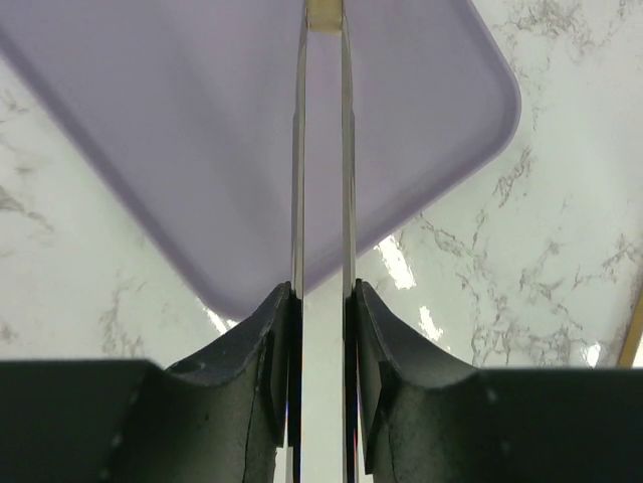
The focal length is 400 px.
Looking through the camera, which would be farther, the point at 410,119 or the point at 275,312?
the point at 410,119

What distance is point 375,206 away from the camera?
23.8 cm

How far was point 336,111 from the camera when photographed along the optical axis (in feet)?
0.747

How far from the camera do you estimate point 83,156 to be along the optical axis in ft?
0.703

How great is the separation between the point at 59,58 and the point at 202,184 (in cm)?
9.9

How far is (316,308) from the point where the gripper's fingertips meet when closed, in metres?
0.099

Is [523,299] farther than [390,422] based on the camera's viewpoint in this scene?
Yes

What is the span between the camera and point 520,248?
0.253 metres

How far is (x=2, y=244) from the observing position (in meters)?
0.222

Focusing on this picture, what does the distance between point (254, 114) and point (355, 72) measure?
62 millimetres

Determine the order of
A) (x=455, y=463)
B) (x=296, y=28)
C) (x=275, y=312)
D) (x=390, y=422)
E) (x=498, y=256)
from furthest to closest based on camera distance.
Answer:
(x=498, y=256)
(x=296, y=28)
(x=275, y=312)
(x=390, y=422)
(x=455, y=463)

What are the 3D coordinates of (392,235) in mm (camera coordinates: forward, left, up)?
(244, -40, 5)

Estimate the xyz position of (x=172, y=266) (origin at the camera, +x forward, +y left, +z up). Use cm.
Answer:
(22.7, 8.9, -1.3)

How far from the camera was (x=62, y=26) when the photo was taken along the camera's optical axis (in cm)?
20.8

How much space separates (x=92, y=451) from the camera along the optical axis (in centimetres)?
3.0

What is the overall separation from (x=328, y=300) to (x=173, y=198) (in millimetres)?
110

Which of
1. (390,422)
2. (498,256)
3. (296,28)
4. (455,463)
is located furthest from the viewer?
(498,256)

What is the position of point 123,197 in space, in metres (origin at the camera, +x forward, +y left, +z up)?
(0.221, 0.115, 0.026)

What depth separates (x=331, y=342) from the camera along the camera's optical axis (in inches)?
9.84

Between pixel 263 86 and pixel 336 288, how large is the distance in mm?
126

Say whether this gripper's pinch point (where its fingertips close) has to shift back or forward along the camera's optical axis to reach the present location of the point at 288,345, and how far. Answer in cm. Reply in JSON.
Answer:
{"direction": "back", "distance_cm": 3.4}

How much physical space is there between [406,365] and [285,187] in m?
0.170

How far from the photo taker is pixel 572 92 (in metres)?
0.242

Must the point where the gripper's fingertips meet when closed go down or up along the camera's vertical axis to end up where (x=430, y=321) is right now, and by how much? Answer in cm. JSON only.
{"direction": "down", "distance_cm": 3.2}

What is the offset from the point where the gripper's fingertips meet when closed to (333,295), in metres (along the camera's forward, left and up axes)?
(0.096, -0.005, -0.014)

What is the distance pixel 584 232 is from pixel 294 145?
196 millimetres

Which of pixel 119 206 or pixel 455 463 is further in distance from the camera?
pixel 119 206
